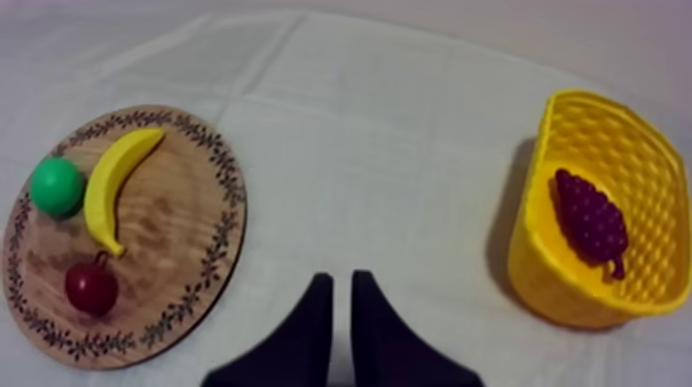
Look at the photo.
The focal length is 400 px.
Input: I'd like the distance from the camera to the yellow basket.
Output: Close to 274 millimeters.
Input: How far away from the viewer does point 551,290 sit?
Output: Roughly 271 millimeters.
